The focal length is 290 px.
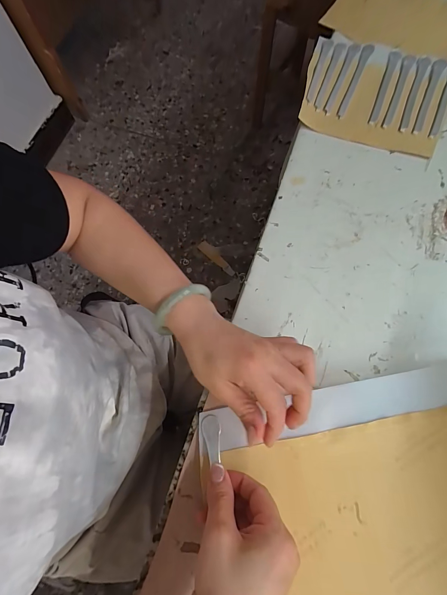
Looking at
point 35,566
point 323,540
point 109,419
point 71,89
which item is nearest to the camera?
point 35,566

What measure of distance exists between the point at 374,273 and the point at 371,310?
5.1cm

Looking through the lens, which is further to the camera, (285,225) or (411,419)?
(285,225)

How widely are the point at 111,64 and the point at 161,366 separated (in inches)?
67.55

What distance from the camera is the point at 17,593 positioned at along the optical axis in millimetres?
167

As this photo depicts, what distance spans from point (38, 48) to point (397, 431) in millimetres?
1574

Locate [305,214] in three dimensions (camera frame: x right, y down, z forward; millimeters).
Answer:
(112, -113, 408)

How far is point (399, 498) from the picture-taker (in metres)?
0.265

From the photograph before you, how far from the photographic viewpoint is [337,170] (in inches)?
16.73

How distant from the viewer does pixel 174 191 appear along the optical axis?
130.9 cm

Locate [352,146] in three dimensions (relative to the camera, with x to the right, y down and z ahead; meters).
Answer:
(0.190, -0.221, 0.440)

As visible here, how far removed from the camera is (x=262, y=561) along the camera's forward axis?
0.191m

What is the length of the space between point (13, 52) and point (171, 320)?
1.449 meters

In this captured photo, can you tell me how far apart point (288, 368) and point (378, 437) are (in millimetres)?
125

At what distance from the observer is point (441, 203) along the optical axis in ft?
1.318

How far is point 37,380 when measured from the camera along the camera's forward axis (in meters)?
0.191

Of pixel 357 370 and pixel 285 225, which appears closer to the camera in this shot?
pixel 357 370

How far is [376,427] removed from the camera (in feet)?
0.936

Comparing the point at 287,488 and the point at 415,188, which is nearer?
the point at 287,488

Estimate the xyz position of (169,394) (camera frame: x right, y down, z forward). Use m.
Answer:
(-0.082, 0.148, 0.442)

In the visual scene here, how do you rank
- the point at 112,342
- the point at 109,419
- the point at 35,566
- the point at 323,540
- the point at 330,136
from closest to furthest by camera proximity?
the point at 35,566 → the point at 323,540 → the point at 109,419 → the point at 112,342 → the point at 330,136

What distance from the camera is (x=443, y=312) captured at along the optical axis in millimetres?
351

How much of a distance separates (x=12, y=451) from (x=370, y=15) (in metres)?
0.809
